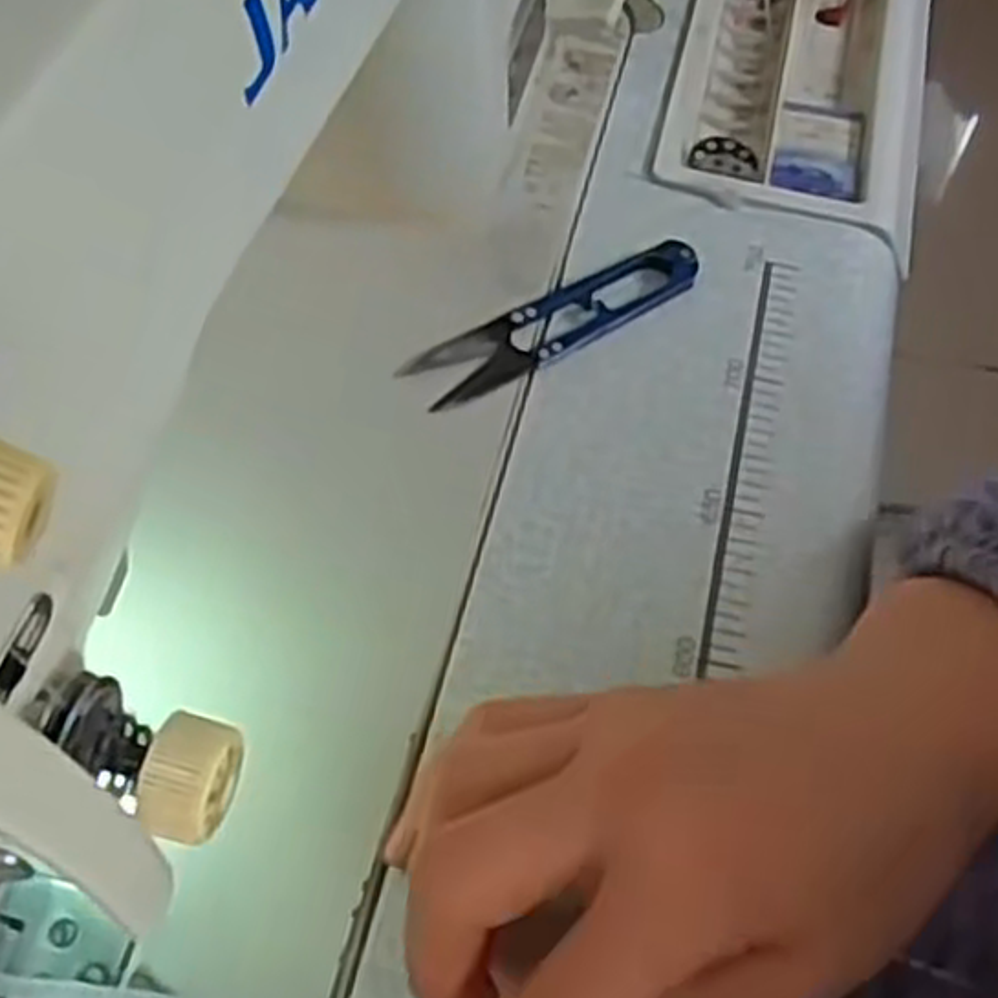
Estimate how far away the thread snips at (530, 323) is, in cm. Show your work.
Edge pixels: (400, 377), (686, 243)
True span: about 10.4 cm
Apparent span = sqrt((686 - 400)^2 + (377 - 243)^2) = 316 px
Focal length: about 1300 px
Distance from the camera = focal length * true span / apparent span = 1300 * 10.4 / 316 = 42.8 cm
